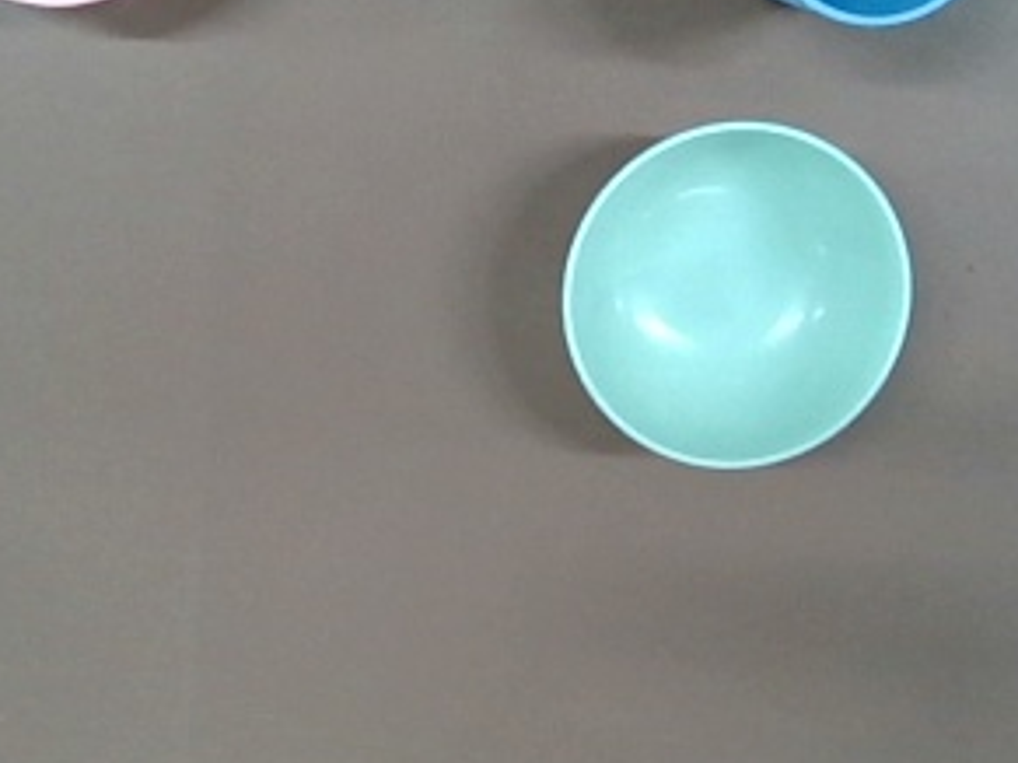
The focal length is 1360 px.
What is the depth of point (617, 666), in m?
0.607
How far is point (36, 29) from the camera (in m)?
0.544
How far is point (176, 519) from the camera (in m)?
0.587
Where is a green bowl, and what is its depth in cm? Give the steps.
Pixel: (736, 285)
Opposite edges: (564, 295), (907, 295)
Span in pixels = 907 - 564 = 343 px
Physical span ≈ 13.4 cm
Distance = focal length × physical span / span in pixels = 1360 × 13.4 / 343 = 53.1 cm
